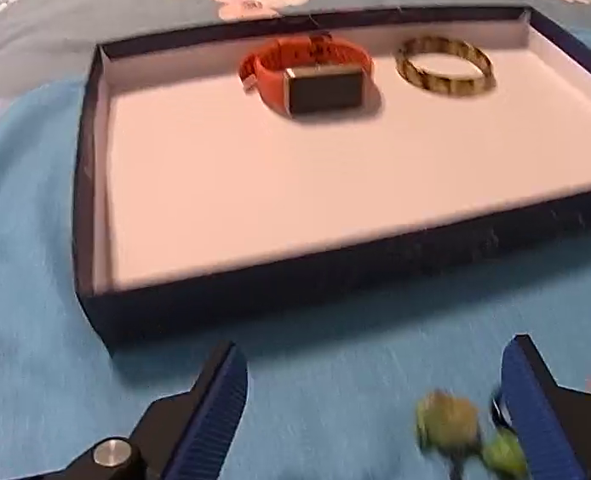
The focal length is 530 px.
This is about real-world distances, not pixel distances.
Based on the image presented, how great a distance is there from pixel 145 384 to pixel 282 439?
0.050 metres

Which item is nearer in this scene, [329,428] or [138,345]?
[329,428]

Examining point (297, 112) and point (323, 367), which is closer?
point (323, 367)

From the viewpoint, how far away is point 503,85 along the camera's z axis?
30.1 centimetres

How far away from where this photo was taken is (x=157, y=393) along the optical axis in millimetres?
165

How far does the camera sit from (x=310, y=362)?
0.570ft

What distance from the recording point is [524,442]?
9.6 cm

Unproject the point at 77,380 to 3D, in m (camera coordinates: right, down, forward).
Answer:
(-0.076, 0.049, 0.167)

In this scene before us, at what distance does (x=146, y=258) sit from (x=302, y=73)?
4.78 inches

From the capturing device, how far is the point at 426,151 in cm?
25.2

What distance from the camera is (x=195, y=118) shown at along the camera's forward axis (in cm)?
27.2

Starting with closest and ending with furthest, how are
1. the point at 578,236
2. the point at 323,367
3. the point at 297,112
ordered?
1. the point at 323,367
2. the point at 578,236
3. the point at 297,112

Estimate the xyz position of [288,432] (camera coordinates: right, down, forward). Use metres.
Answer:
(-0.004, 0.060, 0.156)

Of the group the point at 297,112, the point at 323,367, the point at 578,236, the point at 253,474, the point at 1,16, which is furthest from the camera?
the point at 1,16

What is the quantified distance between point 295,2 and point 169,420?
520 mm

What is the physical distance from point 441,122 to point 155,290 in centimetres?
18.2

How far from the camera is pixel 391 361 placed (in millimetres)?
173

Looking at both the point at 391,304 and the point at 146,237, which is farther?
the point at 146,237

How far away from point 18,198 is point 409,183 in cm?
18.6

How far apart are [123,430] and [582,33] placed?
423 millimetres

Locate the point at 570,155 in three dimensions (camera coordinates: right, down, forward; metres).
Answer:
(0.147, -0.045, 0.252)

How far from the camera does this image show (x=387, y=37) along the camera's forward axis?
12.51 inches

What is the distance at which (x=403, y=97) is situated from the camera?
0.940 feet
